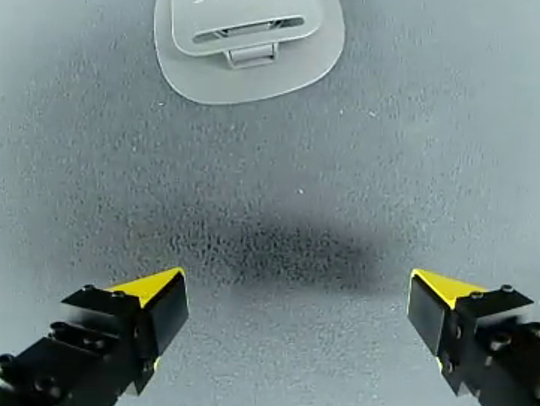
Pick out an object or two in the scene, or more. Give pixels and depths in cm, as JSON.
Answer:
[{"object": "grey metal phone stand", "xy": [247, 15], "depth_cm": 10.2}]

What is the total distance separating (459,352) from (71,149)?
0.166 meters

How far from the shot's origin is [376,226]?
0.124 metres

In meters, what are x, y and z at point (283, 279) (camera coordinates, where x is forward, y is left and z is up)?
(0.126, -0.005, -0.031)

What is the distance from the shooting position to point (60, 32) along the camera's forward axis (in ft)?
0.398

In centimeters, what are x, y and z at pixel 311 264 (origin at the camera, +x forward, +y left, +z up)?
(12.5, -1.7, -2.5)

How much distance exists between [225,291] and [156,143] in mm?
67

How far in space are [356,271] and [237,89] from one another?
0.089 meters

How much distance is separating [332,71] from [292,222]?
0.064 meters

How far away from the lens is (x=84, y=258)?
12.8 centimetres

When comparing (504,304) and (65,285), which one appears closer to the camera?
(504,304)

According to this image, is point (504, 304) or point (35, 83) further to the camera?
point (35, 83)

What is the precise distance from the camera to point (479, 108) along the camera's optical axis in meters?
0.119

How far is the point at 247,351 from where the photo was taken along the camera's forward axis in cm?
12.9

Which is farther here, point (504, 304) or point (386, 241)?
point (386, 241)

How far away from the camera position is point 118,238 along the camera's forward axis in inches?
5.00

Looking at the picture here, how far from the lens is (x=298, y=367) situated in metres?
0.129

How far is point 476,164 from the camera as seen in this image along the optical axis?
121mm
